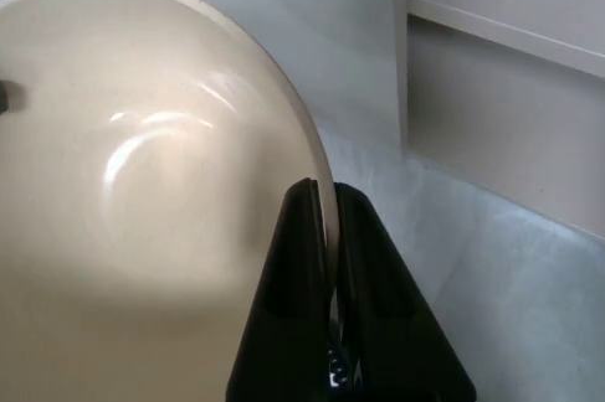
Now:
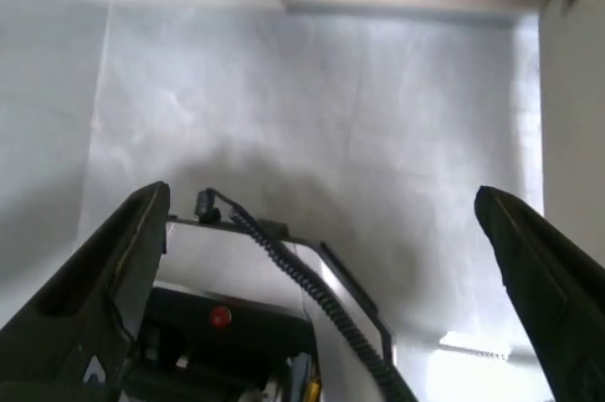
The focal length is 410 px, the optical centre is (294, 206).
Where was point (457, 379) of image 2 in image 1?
out of view
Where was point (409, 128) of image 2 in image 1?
[502, 346]
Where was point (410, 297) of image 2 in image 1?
out of view
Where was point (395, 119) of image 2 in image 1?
[488, 328]
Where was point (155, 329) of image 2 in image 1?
out of view
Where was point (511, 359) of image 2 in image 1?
out of view
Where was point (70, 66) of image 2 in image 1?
hidden
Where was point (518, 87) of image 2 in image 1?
out of view
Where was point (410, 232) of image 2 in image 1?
out of view
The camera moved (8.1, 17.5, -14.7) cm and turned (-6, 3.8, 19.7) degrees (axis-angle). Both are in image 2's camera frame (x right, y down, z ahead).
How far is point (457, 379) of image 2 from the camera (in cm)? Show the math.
Match in image 1: out of view, so can't triangulate
Estimated depth: about 75.4 cm
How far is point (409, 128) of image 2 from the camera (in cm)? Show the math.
Match in image 1: (502, 346)
Lens distortion: small
Corrected for the turn = (502, 346) rotated by (6, -3.8, -19.7) degrees = (491, 228)
Shift in y = 228 - 128 = 100 px
Pixels from centre = 228 - 206 = 22 px
Depth = (focal length * move down - pixels from centre * move ahead) / shift = (410 * 17.5 - 22 * (-14.7)) / 100 = (7175 - (-323.4)) / 100 = 7498.4 / 100 = 75.0 cm
